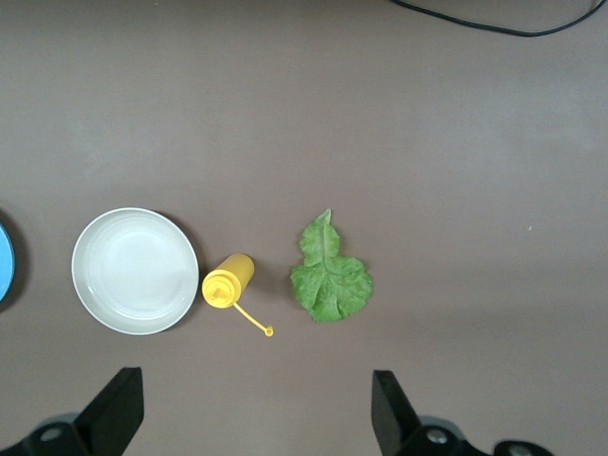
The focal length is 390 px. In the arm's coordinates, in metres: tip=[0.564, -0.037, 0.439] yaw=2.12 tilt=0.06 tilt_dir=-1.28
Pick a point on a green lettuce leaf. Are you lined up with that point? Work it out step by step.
Green lettuce leaf: at (332, 283)
Going straight down, the gripper lands at: (294, 247)
Gap right in the picture ≈ 0.056 m
Gap up in the picture ≈ -0.053 m
Picture right, in the arm's axes = (cos(yaw), sin(yaw)) = (cos(2.12), sin(2.12)) = (-0.522, 0.853)
Picture up, in the arm's axes = (-sin(yaw), cos(yaw)) = (-0.853, -0.522)
Move = gap right × picture right + gap up × picture up = 0.056 × (-0.522, 0.853) + (-0.053) × (-0.853, -0.522) = (0.016, 0.075) m
New position = tip + move = (0.564, -0.037) + (0.016, 0.075) = (0.580, 0.038) m
Distance to move = √(0.016² + 0.075²) = 0.077 m
Lined up (within 0.02 m)? 0.077 ≥ 0.02, so no
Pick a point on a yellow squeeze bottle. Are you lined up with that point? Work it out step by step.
Yellow squeeze bottle: at (225, 283)
Going straight down, the gripper lands at: (294, 247)
Gap right in the picture ≈ -0.077 m
Gap up in the picture ≈ -0.024 m
Picture right, in the arm's axes = (cos(yaw), sin(yaw)) = (cos(2.12), sin(2.12)) = (-0.522, 0.853)
Picture up, in the arm's axes = (-sin(yaw), cos(yaw)) = (-0.853, -0.522)
Move = gap right × picture right + gap up × picture up = -0.077 × (-0.522, 0.853) + (-0.024) × (-0.853, -0.522) = (0.061, -0.053) m
New position = tip + move = (0.564, -0.037) + (0.061, -0.053) = (0.625, -0.090) m
Distance to move = √(0.061² + (-0.053)²) = 0.081 m
Lined up (within 0.02 m)? 0.081 ≥ 0.02, so no
